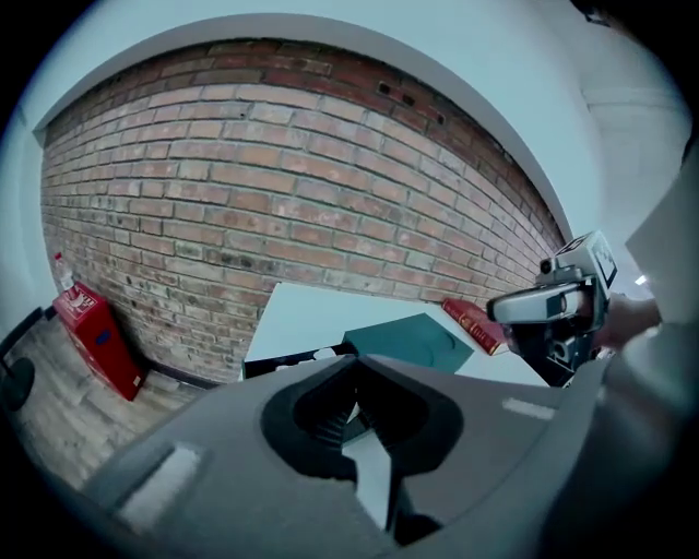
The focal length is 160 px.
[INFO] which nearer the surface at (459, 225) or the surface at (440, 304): The surface at (459, 225).
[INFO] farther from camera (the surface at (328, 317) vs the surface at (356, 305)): The surface at (356, 305).
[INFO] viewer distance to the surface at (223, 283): 441 millimeters.
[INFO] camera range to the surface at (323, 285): 510 millimeters.
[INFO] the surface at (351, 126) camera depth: 343 millimeters.
